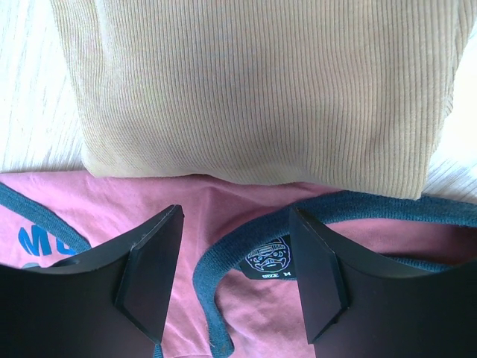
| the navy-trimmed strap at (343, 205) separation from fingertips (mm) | 55 |
